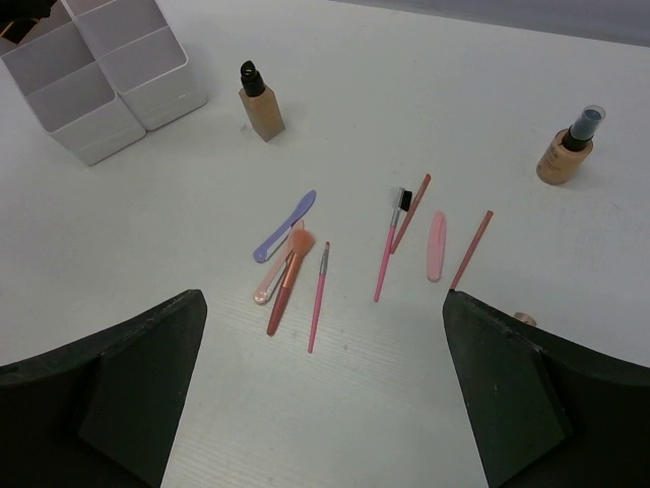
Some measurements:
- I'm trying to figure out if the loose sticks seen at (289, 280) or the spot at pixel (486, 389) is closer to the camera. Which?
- It looks like the spot at pixel (486, 389) is nearer.
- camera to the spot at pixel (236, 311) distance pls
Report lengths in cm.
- It's 42.1 centimeters away.
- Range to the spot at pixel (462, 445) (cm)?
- About 34.7 centimeters from the camera.
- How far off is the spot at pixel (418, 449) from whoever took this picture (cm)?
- I'd say 34.9 centimeters.
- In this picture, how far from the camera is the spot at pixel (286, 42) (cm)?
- Estimated at 57.3 centimeters.
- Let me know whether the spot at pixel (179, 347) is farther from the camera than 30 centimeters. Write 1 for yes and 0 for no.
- 0
